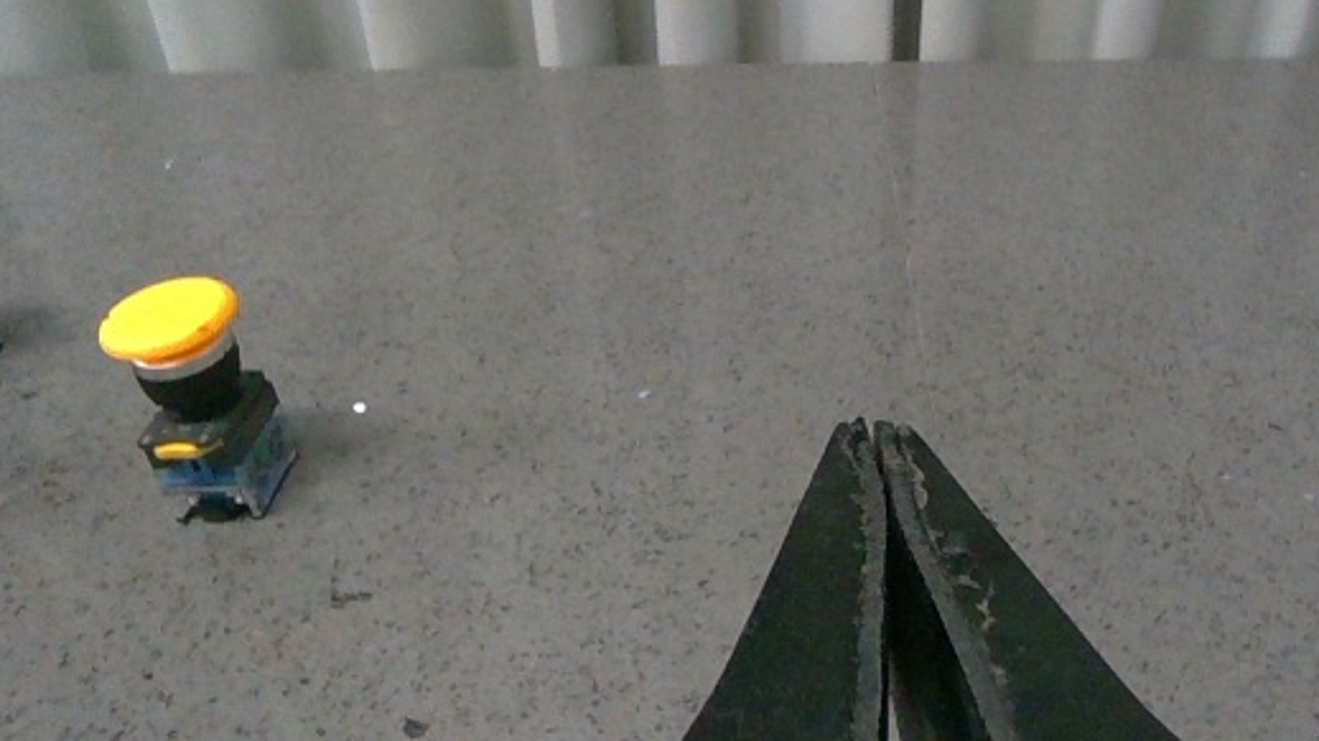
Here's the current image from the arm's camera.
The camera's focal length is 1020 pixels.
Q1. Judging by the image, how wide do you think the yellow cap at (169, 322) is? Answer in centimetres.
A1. Around 3.7 cm.

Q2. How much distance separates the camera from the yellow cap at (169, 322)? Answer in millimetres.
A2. Around 309 mm.

